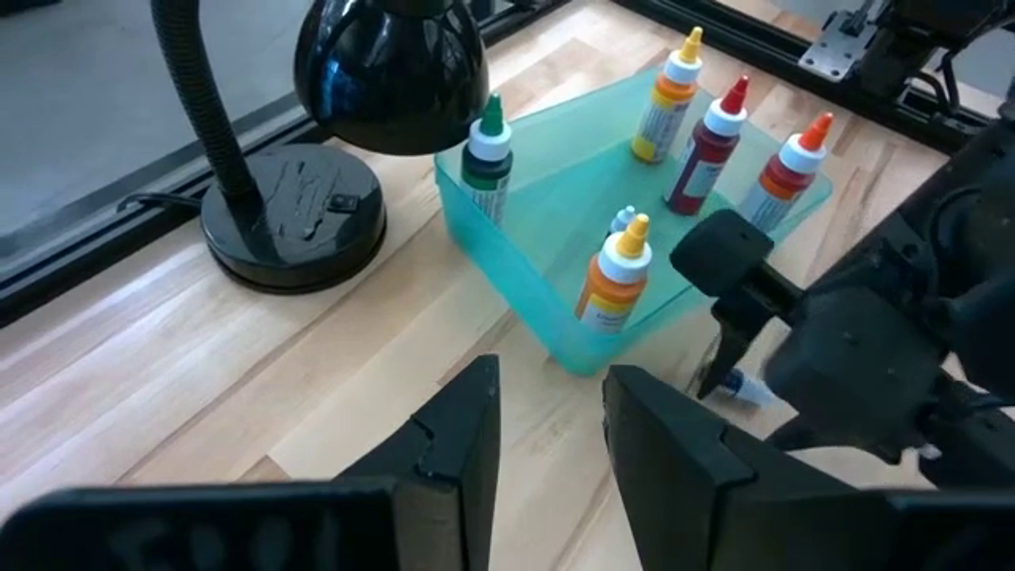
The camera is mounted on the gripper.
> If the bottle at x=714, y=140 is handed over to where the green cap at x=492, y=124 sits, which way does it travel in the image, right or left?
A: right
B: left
B
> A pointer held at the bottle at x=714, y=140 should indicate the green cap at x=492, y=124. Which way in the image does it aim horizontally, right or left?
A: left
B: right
A
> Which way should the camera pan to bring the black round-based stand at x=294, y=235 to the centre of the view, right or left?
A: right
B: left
B
